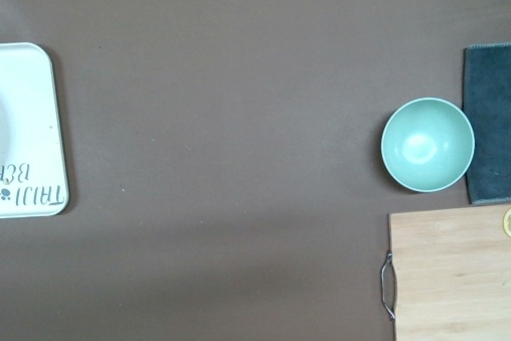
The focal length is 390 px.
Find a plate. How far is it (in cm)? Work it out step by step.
Pixel: (26, 166)
Opposite edges: (28, 43), (28, 216)
Span in the image = 216 − 43 = 173 px
Physical span ≈ 26.9 cm
Depth = focal length × physical span / span in the image = 390 × 26.9 / 173 = 60.6 cm
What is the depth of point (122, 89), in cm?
60.0
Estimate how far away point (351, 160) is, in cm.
60.6
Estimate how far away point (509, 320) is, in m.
0.62
